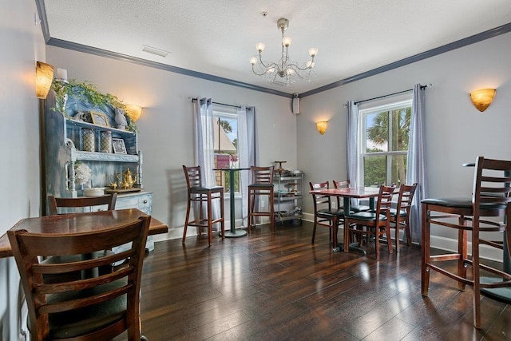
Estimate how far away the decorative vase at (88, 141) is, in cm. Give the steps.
Edges: (88, 128), (88, 151)
Actual size ≈ 27.5 cm
Apparent size = 151 − 128 = 23 px
Focal length ≈ 260 px
Depth = focal length × actual size ÷ apparent size = 260 × 27.5 ÷ 23 = 310.9 cm
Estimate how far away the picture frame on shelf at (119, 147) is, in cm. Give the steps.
Edges: (119, 138), (119, 153)
Actual size ≈ 20.4 cm
Apparent size = 153 − 138 = 15 px
Depth = focal length × actual size ÷ apparent size = 260 × 20.4 ÷ 15 = 353.6 cm
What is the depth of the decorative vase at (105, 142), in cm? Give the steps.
Edges: (105, 130), (106, 152)
Actual size ≈ 27.2 cm
Apparent size = √((106 − 105)² + (152 − 130)²) = 22 px
Depth = focal length × actual size ÷ apparent size = 260 × 27.2 ÷ 22 = 321.5 cm
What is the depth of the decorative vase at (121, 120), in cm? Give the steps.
Edges: (117, 108), (122, 130)
Actual size ≈ 28.8 cm
Apparent size = √((122 − 117)² + (130 − 108)²) = 23 px
Depth = focal length × actual size ÷ apparent size = 260 × 28.8 ÷ 23 = 325.6 cm
